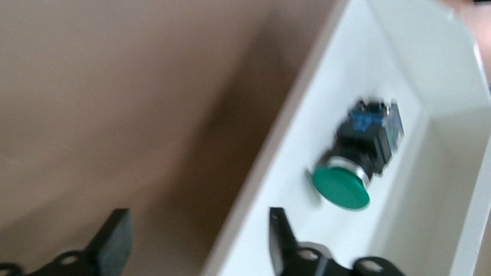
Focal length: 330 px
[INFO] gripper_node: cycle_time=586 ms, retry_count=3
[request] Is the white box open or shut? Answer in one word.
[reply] Open
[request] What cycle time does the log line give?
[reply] 586 ms
[request] Tell me the sideways distance I'd have to cover to line up with the button at (353, 161). Answer in centimeters.
[reply] 10.4 cm right
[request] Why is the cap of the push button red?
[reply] It isn't red; it's green.
[request] In the approach direction, what's the distance between the fingertips and the button at (353, 161)? Answer in centimeters.
[reply] approximately 7.1 cm
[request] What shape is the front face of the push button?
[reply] The front face of the push button is round.
